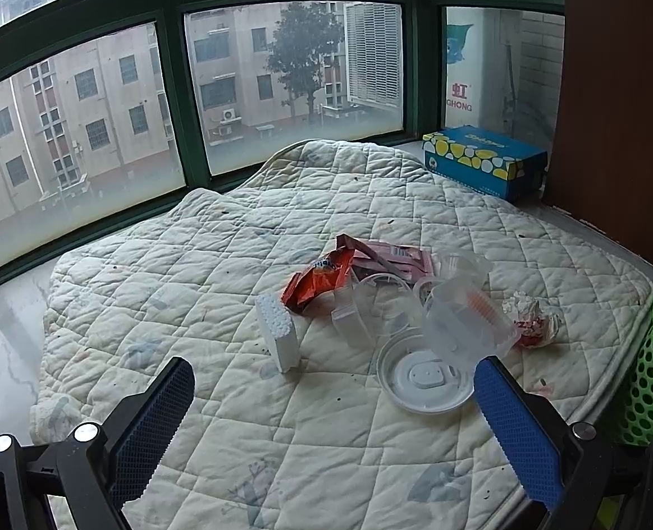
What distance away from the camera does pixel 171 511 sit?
0.21 meters

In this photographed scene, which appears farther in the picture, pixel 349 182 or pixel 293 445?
pixel 349 182

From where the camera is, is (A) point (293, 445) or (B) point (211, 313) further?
(B) point (211, 313)

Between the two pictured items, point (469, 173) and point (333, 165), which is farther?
point (333, 165)

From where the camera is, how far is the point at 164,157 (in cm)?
65.3

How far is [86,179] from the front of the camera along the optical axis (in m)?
0.58

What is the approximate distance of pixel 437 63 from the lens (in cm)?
79.9

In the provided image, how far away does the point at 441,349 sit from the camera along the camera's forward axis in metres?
0.32

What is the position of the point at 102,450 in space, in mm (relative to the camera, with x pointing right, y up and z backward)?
(-54, -45, -61)

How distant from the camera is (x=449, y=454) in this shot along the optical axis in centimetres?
23.9

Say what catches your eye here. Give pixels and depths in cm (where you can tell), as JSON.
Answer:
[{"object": "orange snack wrapper", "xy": [317, 277], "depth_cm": 34.9}, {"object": "brown cabinet", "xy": [641, 78]}, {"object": "crumpled paper wrapper", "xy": [534, 317], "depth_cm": 29.7}, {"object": "round clear lid", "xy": [425, 381]}, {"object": "pink wrapper", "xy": [397, 255], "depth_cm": 43.4}, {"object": "window", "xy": [67, 123]}]

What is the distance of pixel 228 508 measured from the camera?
0.706 ft

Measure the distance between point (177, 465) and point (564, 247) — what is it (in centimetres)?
57.6

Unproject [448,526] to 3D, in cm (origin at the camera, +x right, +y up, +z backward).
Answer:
(8.9, -19.3, -18.8)

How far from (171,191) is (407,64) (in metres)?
0.69

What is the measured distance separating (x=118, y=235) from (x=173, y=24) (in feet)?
1.41

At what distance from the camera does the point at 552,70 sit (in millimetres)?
929

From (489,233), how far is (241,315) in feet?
1.25
